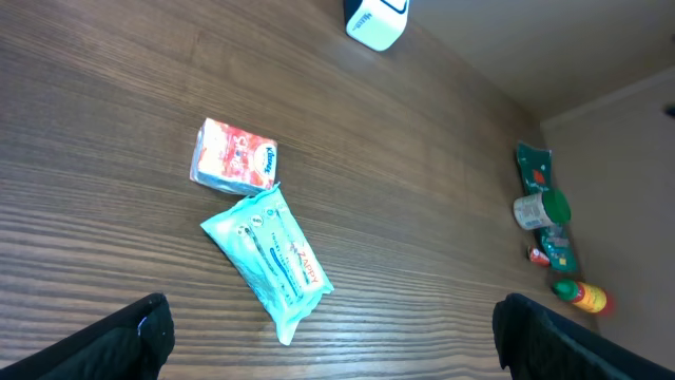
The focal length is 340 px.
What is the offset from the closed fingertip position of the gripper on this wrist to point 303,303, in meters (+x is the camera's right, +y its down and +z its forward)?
(-0.030, 0.065, 0.206)

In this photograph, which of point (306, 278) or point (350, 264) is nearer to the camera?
point (306, 278)

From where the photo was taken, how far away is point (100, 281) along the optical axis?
239 mm

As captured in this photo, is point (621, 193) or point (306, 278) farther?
point (621, 193)

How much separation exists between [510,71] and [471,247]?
49.5 centimetres

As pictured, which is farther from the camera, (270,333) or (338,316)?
(338,316)

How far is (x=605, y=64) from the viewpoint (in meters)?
0.771

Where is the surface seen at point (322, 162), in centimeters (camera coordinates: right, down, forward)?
(-1.9, -3.4, 40.8)

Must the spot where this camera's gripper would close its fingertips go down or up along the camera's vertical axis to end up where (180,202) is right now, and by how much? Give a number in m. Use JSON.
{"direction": "up", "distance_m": 0.024}

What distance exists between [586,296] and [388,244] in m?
0.496

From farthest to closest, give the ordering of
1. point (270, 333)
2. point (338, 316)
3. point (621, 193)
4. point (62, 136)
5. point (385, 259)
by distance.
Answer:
point (621, 193), point (385, 259), point (338, 316), point (270, 333), point (62, 136)

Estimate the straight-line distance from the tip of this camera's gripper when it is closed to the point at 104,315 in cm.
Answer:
21.9

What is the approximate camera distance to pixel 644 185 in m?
0.746

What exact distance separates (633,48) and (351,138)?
71.3cm

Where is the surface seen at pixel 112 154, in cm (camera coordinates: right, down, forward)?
(-17.9, -2.9, 26.9)

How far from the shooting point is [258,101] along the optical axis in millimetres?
377

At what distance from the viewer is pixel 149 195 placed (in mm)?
277

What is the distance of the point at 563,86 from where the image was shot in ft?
2.759

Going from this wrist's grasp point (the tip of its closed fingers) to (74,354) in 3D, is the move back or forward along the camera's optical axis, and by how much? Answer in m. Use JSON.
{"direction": "back", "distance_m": 0.033}

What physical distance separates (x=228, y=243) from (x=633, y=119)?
0.954 m

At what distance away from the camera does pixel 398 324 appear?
40.1 centimetres

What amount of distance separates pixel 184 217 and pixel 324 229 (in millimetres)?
147

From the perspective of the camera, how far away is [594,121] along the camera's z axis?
0.859 metres

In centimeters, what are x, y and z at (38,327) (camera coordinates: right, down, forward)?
(-18.8, 8.6, 21.2)

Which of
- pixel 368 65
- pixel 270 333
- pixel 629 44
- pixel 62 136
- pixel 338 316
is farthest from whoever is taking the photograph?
pixel 629 44

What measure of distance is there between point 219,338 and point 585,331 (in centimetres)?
26.9

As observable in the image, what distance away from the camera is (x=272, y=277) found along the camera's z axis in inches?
11.45
